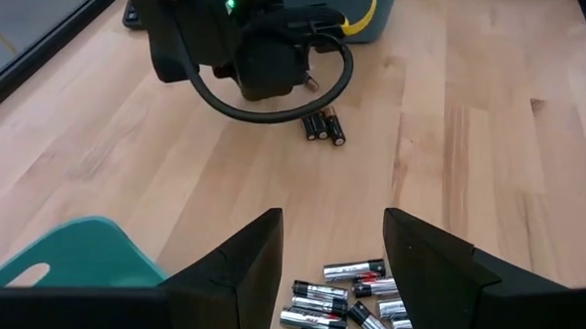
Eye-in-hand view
(1) Looking at this photo, what's the depth of the silvery batteries at (342,306)?
Solution: Roughly 23.9 cm
(2) Pixel (198,43) is how far from the camera?
Solution: Roughly 20.6 cm
(3) Distance of pixel (197,108) relative to the silvery batteries at (342,306)?
Solution: Roughly 27.3 cm
(4) How much farther than pixel (456,279) is pixel (482,0) from the camera?
Solution: Roughly 41.9 cm
(5) How far off is pixel (299,277) from whoever took this picture?
Solution: Roughly 26.3 cm
(6) If you measured from the camera, would pixel (197,108) or pixel (164,266) be closer?
Solution: Pixel (164,266)
(7) What distance is there between pixel (245,233) and pixel (482,0)?
Solution: Roughly 56.7 cm
(8) In this photo, does pixel (245,233) lie less than 6 cm from the point the shot was taken from?
Solution: No
